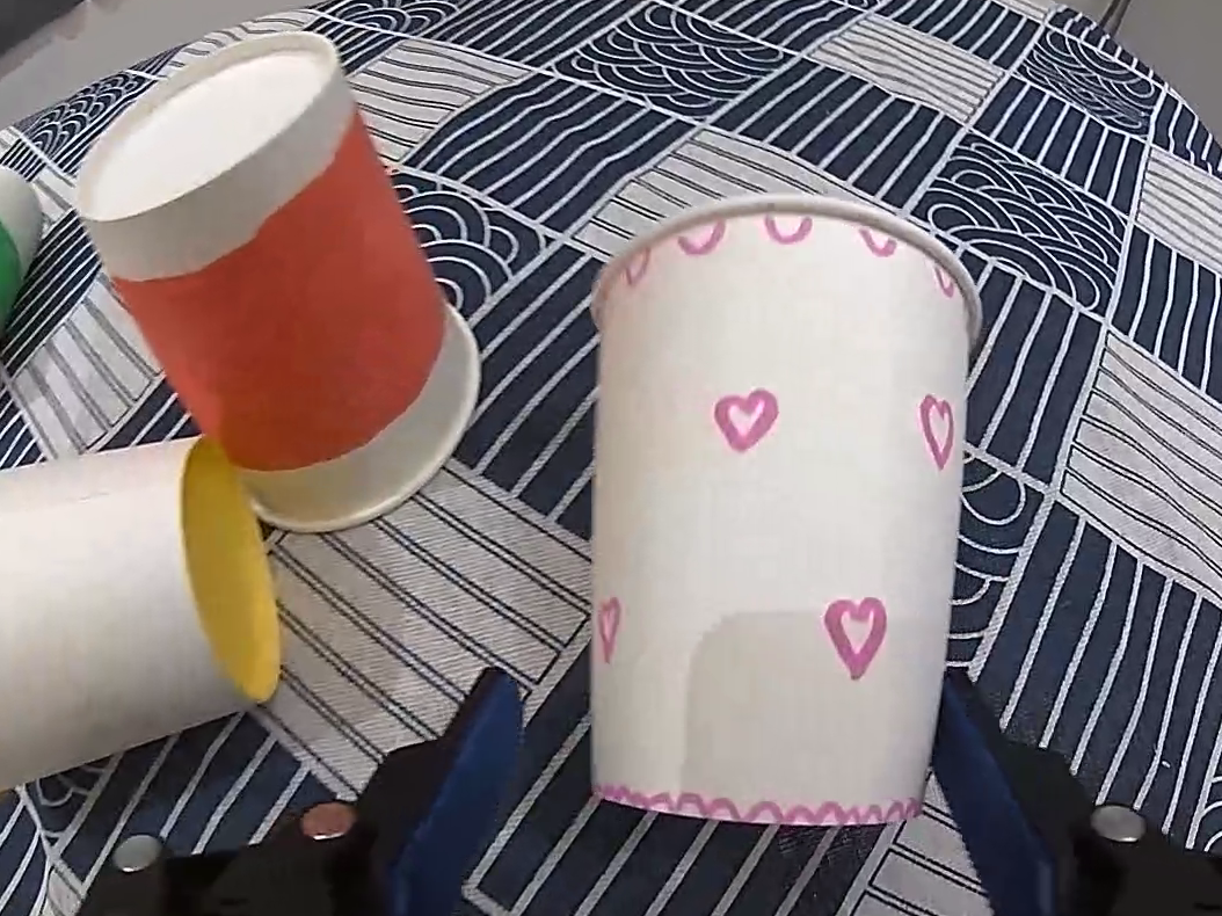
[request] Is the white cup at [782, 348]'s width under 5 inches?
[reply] yes
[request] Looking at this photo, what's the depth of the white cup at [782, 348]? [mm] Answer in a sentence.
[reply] The white cup at [782, 348] appears at a camera distance of 95 millimetres.
